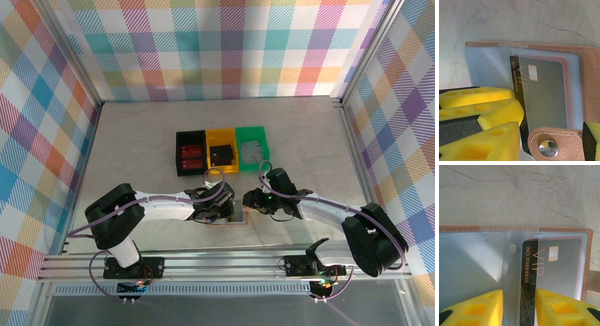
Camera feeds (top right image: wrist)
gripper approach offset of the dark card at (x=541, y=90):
4.1 centimetres
